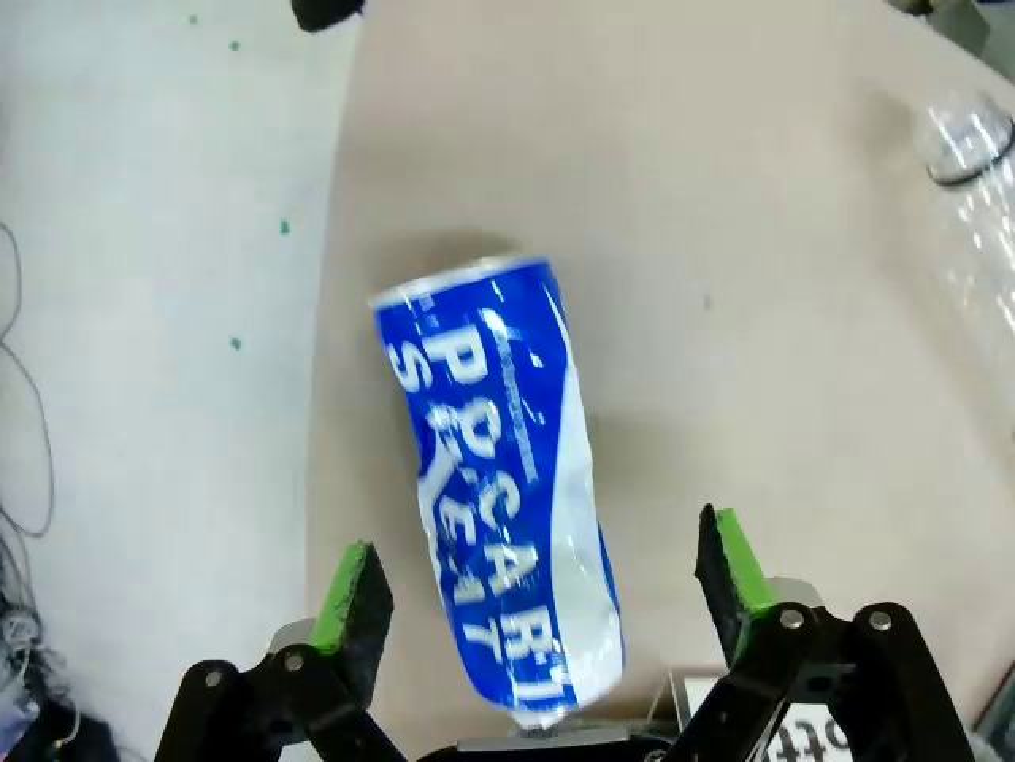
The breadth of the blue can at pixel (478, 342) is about 1.9 inches.
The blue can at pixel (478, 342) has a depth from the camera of 5.5 inches.
